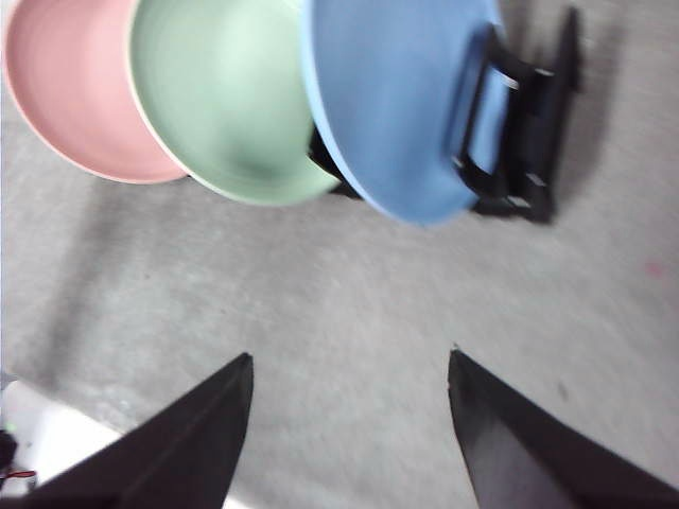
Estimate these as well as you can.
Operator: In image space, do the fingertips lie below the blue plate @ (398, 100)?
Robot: yes
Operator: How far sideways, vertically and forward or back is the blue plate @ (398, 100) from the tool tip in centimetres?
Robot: 3.3 right, 5.2 up, 23.1 forward
